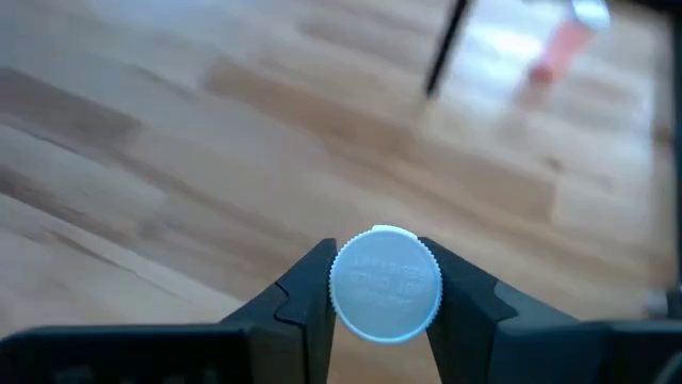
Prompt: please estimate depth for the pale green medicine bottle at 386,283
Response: I'd say 3.1 in.

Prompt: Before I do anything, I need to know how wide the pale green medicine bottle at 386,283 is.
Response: Just about 1.0 in.

